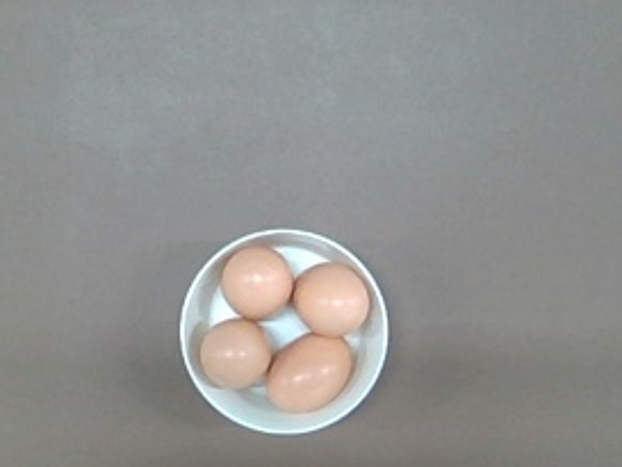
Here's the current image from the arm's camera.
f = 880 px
**What depth does the camera see point (488, 219) at? Tell me briefly.**
546 millimetres.

**How long would a straight line from point (281, 215) to point (363, 5) be? Tell me briefly.**
Roughly 133 millimetres in a straight line.

**Compute the depth of point (281, 215) in camera coordinates. Answer in a sentence.**
I'd estimate 545 millimetres.

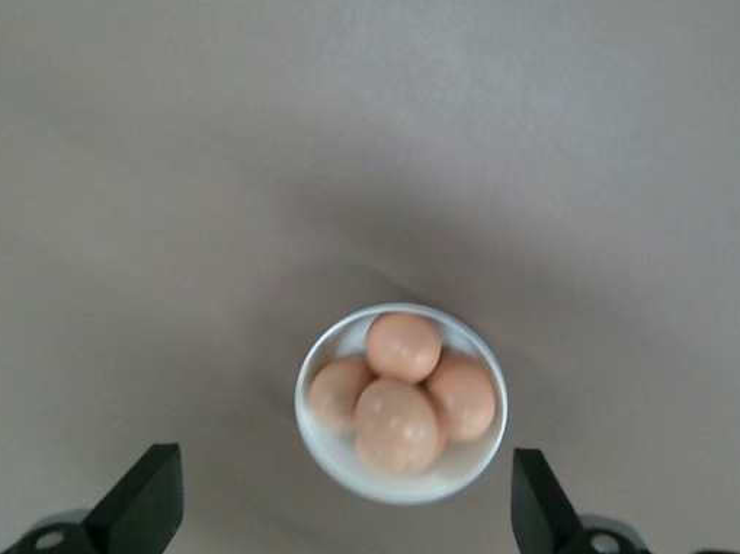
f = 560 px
**What depth does the camera see point (276, 457) at? Tell me briefly.**
391 millimetres.

**How long would a straight line from point (314, 310) to point (372, 420) be? Tell me briefly.**
Roughly 92 millimetres in a straight line.

**Compute the depth of point (548, 82) in camera coordinates. Answer in a sentence.**
I'd estimate 311 millimetres.

